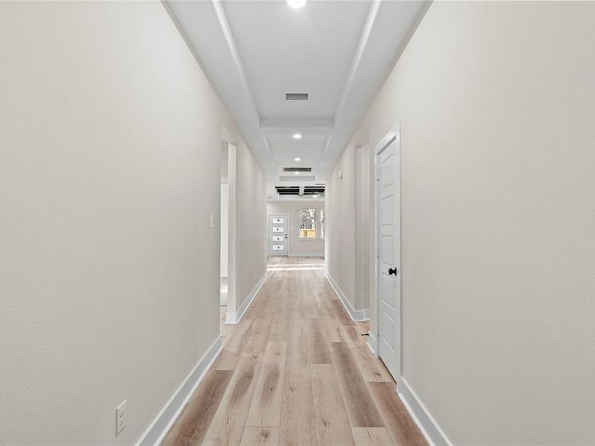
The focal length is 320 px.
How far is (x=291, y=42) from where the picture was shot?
252 centimetres

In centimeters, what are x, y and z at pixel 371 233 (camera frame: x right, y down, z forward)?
(78, 10, 338)

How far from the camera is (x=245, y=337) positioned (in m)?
3.70

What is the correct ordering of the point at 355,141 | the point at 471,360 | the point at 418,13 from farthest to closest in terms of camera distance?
the point at 355,141
the point at 418,13
the point at 471,360

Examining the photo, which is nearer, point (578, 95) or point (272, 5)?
point (578, 95)

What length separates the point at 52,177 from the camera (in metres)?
1.05

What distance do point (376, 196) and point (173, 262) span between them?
1999 mm

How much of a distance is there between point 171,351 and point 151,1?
6.62ft

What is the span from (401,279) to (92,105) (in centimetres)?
211

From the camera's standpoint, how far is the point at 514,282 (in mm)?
1150

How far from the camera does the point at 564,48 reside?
3.04 ft

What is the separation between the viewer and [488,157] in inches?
51.8

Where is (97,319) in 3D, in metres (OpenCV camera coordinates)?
(-0.80, 0.38, 1.30)

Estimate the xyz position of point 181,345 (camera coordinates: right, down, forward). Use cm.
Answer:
(-79, 83, 221)

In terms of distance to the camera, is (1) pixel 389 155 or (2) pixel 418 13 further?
(1) pixel 389 155

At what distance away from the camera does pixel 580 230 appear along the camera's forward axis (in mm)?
874

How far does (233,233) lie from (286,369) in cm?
202

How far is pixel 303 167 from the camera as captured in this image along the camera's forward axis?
731 cm

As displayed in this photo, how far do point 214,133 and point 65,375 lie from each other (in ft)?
7.83

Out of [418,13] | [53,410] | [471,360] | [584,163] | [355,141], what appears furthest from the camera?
[355,141]

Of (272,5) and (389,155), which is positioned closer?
(272,5)

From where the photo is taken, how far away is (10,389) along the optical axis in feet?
2.99

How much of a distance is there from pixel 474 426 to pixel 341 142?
4131mm
